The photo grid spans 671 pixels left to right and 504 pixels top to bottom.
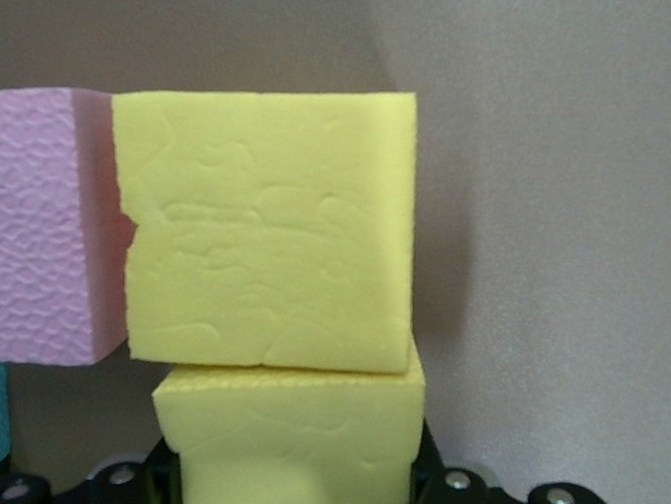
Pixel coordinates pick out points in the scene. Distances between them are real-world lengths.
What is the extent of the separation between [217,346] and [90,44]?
0.352 ft

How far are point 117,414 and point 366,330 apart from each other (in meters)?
0.117

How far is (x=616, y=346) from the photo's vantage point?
171mm

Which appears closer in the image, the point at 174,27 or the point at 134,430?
the point at 174,27

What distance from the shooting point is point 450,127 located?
0.532 feet

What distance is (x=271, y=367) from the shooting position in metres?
0.123

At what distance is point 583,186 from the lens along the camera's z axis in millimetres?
162

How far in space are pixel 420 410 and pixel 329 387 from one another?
0.81 inches

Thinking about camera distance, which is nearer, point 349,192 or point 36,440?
point 349,192

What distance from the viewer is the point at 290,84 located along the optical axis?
16.4 centimetres

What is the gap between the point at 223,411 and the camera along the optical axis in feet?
0.392

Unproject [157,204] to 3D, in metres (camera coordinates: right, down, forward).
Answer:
(-0.037, -0.010, 0.116)

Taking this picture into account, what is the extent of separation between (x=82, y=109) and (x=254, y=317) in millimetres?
56

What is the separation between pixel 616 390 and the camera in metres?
0.174

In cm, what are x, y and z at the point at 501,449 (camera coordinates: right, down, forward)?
(5.4, 6.4, 18.1)

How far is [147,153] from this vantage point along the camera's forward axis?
11.4 centimetres

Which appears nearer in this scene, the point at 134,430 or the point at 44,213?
the point at 44,213
